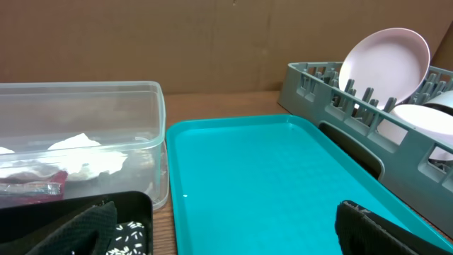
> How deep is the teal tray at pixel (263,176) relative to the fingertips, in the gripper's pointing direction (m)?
I'd say 0.221 m.
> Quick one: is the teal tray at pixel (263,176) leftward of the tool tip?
no
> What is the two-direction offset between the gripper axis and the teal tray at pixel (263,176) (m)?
The gripper should go 0.057 m right and 0.154 m down.
